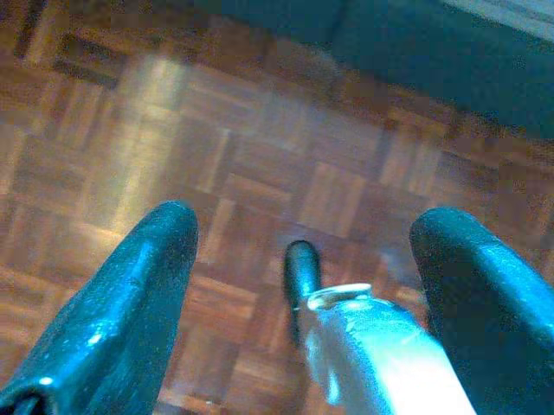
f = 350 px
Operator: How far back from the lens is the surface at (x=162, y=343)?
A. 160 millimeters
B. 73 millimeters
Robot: B
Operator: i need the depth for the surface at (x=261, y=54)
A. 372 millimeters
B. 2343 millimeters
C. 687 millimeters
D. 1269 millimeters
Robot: C
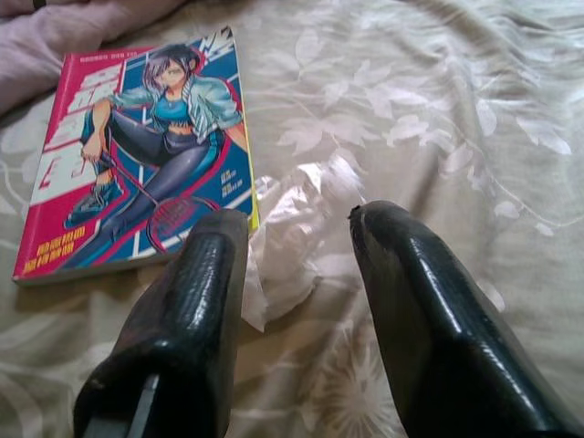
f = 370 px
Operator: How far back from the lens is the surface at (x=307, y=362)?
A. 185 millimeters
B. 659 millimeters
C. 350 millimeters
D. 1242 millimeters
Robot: A
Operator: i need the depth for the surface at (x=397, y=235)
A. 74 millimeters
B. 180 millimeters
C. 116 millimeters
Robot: A
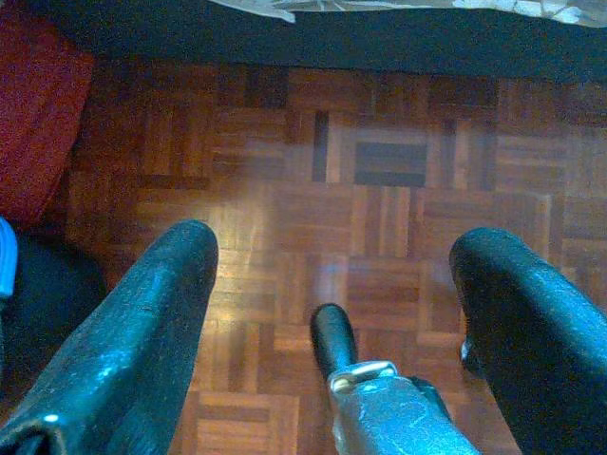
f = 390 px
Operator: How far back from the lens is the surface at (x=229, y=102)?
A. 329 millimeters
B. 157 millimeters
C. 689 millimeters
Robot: C
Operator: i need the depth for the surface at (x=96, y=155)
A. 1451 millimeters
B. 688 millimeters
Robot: B
